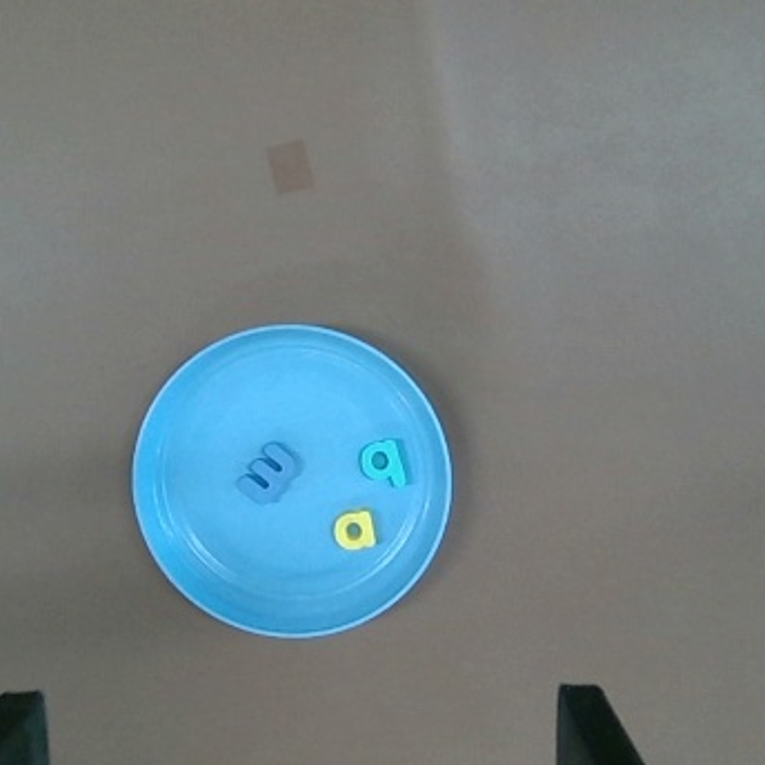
Hey, how wide's the blue plate? A rough figure will do. Tell me briefly.
20 cm wide.

